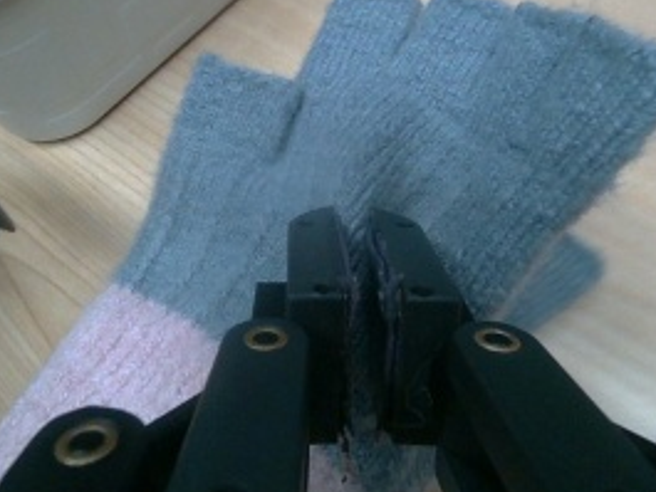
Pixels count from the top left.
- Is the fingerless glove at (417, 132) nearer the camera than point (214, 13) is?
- yes
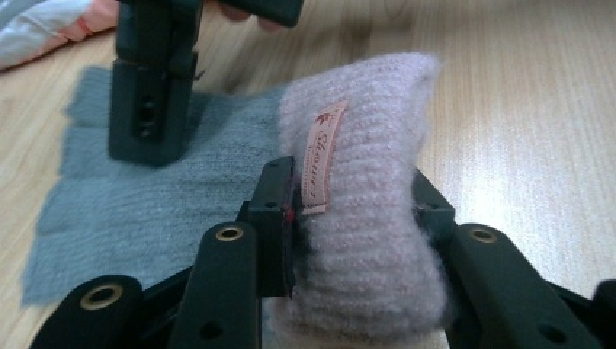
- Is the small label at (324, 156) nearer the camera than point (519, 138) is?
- yes
